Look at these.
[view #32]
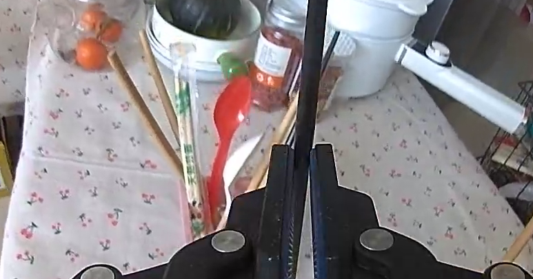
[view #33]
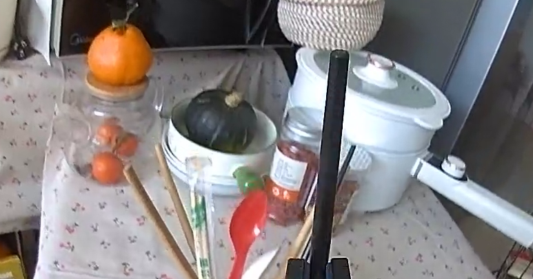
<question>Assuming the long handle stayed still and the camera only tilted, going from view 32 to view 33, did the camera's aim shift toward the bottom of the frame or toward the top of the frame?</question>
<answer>Toward the top of the frame</answer>
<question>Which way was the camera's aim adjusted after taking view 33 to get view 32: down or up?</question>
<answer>Down</answer>
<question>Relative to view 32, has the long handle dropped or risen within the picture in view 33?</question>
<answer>Dropped</answer>
